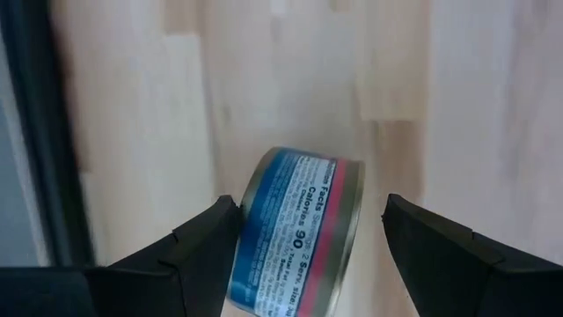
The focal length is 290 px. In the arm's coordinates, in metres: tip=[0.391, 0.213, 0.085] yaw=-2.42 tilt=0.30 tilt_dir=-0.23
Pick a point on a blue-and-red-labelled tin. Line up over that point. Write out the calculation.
Blue-and-red-labelled tin: at (302, 198)
Where the gripper would land: (310, 210)
Offset right in the picture ≈ -0.002 m
Offset up in the picture ≈ 0.007 m
Picture right, in the arm's axes = (cos(yaw), sin(yaw)) = (cos(-2.42), sin(-2.42)) = (-0.751, -0.661)
Picture up, in the arm's axes = (-sin(yaw), cos(yaw)) = (0.661, -0.751)
Move = offset right × picture right + offset up × picture up = -0.002 × (-0.751, -0.661) + 0.007 × (0.661, -0.751) = (0.006, -0.004) m
Goal = tip + move = (0.391, 0.213) + (0.006, -0.004) = (0.397, 0.209) m
Length of the move = √(0.006² + (-0.004)²) = 0.007 m
Already lined up (within 0.02 m)? 0.007 < 0.02, so yes
